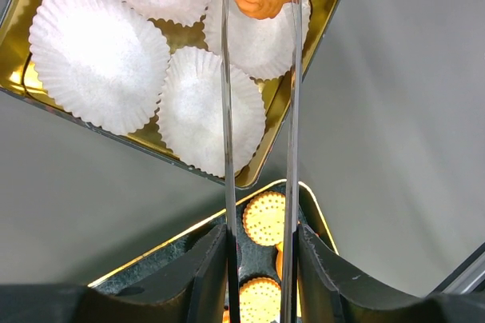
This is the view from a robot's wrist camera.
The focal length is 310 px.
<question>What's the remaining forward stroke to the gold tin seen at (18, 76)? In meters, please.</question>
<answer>0.097 m from the fingertips.</answer>
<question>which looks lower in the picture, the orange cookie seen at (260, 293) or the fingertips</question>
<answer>The orange cookie seen at (260, 293) is lower in the picture.</answer>
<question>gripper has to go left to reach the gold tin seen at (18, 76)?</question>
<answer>yes</answer>
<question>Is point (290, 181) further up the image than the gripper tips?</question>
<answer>Yes.</answer>
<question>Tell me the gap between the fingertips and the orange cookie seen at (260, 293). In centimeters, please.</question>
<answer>Something like 16.0 cm.</answer>
